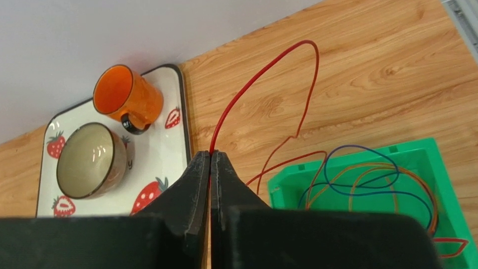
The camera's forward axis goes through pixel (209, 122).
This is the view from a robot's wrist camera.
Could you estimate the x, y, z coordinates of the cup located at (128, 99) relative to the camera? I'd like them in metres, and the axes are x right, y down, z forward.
(-0.125, -0.034, 0.494)
